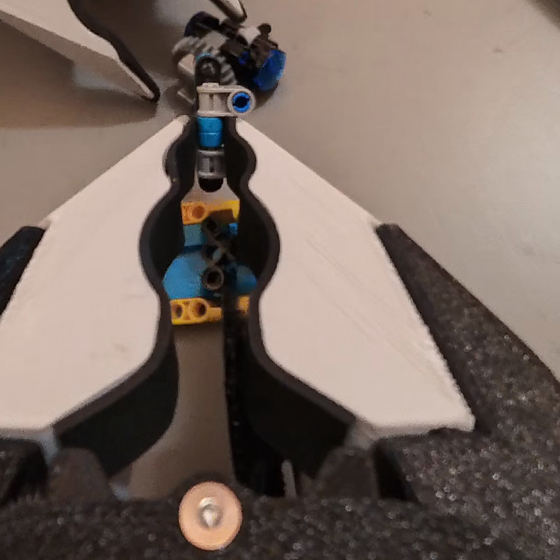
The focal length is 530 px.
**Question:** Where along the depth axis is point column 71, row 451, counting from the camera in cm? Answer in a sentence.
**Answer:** The z-distance from the camera to point column 71, row 451 is 6.3 cm.

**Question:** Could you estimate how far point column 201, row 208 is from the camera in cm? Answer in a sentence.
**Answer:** The distance from the camera to point column 201, row 208 is 17.5 cm.

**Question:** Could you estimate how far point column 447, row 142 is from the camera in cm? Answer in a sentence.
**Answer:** The camera is separated from point column 447, row 142 by 18.2 cm.

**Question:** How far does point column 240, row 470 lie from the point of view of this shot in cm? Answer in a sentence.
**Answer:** From the lens, point column 240, row 470 is about 16.8 cm away.

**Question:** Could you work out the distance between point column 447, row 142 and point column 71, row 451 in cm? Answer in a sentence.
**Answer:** The distance of point column 447, row 142 from point column 71, row 451 is about 15.8 cm.

